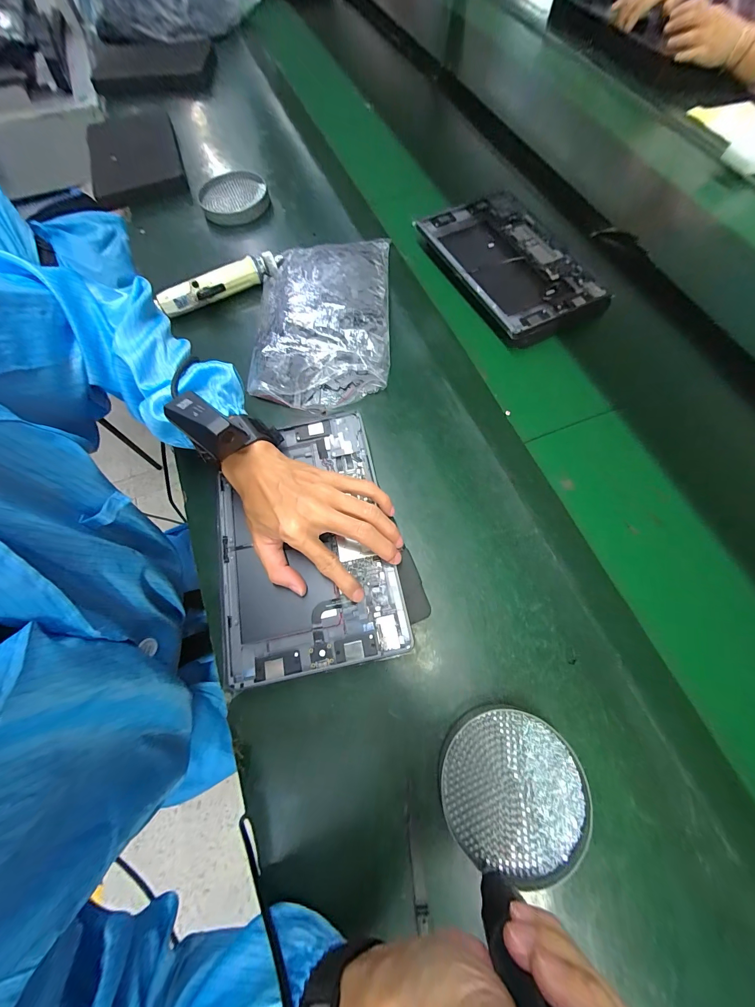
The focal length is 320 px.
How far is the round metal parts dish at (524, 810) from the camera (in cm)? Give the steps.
Edges: (517, 709), (518, 890)
True size parallel to the image plane ≈ 14.8 cm
Size in pixels = √((518 − 517)² + (890 − 709)²) = 181 px
Depth = focal length × true size / size in pixels = 320 × 14.8 / 181 = 26.2 cm
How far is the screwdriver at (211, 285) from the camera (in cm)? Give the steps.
Edges: (159, 308), (283, 257)
True size parallel to the image plane ≈ 18.6 cm
Size in pixels = √((283 − 159)² + (308 − 257)²) = 134 px
Depth = focal length × true size / size in pixels = 320 × 18.6 / 134 = 44.4 cm
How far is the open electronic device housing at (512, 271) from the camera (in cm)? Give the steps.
Edges: (453, 207), (570, 328)
True size parallel to the image plane ≈ 24.6 cm
Size in pixels = √((570 − 453)² + (328 − 207)²) = 168 px
Depth = focal length × true size / size in pixels = 320 × 24.6 / 168 = 46.9 cm
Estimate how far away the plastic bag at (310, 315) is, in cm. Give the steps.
Edges: (320, 245), (321, 412)
True size parallel to the image plane ≈ 22.2 cm
Size in pixels = √((321 − 320)² + (412 − 245)²) = 167 px
Depth = focal length × true size / size in pixels = 320 × 22.2 / 167 = 42.5 cm
